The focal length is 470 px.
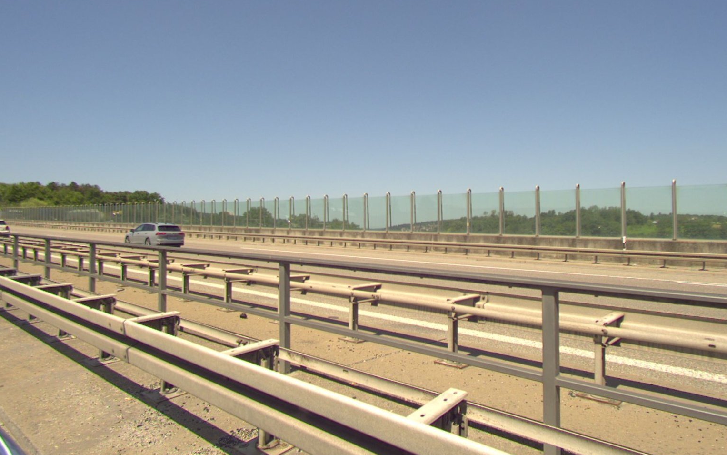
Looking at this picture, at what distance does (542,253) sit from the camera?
22.1 m

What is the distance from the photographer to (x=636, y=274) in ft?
57.2

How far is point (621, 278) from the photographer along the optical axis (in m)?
15.4

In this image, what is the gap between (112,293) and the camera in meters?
8.99

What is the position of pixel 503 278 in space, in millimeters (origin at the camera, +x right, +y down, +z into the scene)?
(4244, 1516, 14312)

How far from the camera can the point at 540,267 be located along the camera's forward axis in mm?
20647

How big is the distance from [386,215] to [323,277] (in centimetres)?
1689

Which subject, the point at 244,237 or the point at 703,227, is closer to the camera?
the point at 703,227

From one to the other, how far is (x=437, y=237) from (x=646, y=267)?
11124 millimetres

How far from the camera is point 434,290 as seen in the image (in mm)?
11070

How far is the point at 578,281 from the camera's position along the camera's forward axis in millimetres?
13941

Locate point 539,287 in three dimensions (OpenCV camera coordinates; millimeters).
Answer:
(4584, 1500, 12265)

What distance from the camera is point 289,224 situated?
3720 cm

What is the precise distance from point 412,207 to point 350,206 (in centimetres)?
555

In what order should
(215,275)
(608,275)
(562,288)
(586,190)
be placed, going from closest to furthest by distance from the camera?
(215,275), (562,288), (608,275), (586,190)

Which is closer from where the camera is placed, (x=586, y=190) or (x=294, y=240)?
(x=586, y=190)

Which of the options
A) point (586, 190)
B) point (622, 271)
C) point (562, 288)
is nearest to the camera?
point (562, 288)

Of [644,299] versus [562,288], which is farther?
[562,288]

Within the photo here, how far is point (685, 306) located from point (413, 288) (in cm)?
565

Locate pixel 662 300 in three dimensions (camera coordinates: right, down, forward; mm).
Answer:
(6467, 1530, 10145)

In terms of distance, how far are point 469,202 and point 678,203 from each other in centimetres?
997

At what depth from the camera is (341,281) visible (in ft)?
41.9

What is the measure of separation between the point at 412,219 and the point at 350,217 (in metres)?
5.60
